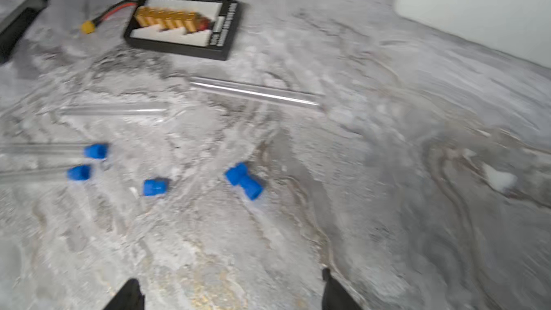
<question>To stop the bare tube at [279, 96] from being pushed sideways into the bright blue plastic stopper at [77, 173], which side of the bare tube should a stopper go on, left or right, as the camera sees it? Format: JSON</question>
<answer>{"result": "left"}</answer>
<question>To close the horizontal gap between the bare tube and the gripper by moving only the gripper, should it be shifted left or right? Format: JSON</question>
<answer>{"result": "right"}</answer>
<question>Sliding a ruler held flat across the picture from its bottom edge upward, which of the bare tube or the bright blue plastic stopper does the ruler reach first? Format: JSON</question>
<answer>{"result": "the bright blue plastic stopper"}</answer>
